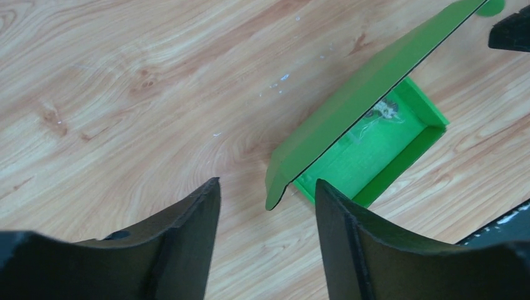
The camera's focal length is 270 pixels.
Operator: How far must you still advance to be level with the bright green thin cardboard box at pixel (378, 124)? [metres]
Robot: 0.091 m or so.
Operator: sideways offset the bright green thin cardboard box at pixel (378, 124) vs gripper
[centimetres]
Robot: 9.8 cm right, more or less.
